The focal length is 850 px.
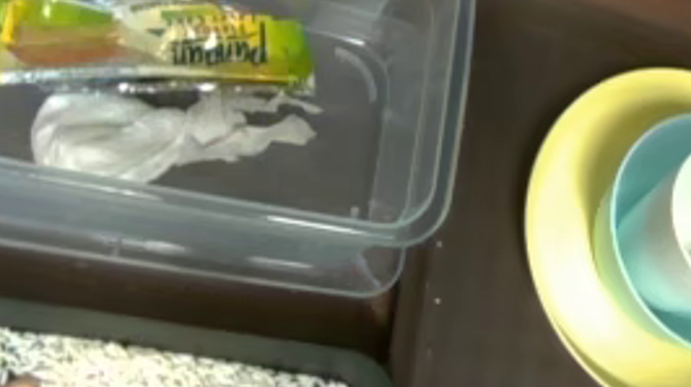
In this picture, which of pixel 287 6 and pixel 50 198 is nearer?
pixel 50 198

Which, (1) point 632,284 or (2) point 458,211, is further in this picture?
(2) point 458,211

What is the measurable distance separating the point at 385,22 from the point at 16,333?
0.687ft

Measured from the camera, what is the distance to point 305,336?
388 millimetres

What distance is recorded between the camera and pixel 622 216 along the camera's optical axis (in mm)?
376

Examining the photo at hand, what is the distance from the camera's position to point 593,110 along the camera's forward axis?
0.430 metres

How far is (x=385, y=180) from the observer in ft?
1.328

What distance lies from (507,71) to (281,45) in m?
0.120

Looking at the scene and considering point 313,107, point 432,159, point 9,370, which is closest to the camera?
point 432,159

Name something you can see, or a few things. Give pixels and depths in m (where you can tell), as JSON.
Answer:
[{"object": "round yellow plate", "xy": [570, 305], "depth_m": 0.402}, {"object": "light blue bowl", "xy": [655, 159]}, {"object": "crumpled white napkin", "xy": [164, 133], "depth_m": 0.372}, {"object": "small yellow-green snack wrapper", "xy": [141, 40], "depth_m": 0.391}, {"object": "clear rectangular plastic tub", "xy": [429, 37]}]

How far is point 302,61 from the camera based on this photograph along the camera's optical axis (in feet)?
1.313

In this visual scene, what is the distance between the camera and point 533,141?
0.430m

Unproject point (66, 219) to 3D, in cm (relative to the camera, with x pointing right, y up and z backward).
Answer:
(-10.8, -1.0, -36.6)

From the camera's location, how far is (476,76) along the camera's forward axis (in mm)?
436

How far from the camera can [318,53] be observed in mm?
423

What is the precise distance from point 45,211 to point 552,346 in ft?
0.748

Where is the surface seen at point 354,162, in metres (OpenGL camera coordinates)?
(0.006, 0.015, -0.411)

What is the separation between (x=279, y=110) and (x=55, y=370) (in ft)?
0.458
